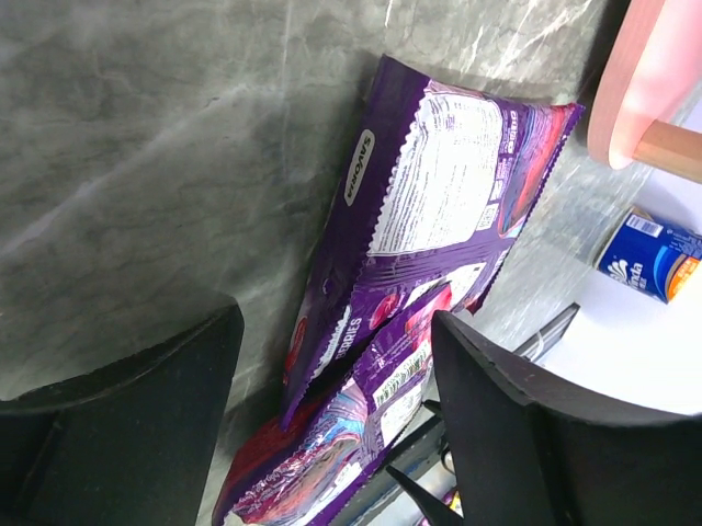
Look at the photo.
For this image, determine the depth of the surface at [81, 450]. I need it in cm. Roughly is fine. Spell it out. six centimetres
For this image, determine the depth of the surface at [497, 105]. I need it in cm. Roughly is fine. Spell it out. sixteen centimetres
For this image, determine the depth of the surface at [168, 406]. I need it in cm. Roughly is fine. Spell it out. nine centimetres
For this image, determine the depth of the surface at [618, 406]. I need it in cm. Roughly is fine. Spell it out. seven centimetres
For this image, determine the depth of the surface at [422, 341]. I need it in cm. Roughly is fine. Spell it out. twenty centimetres
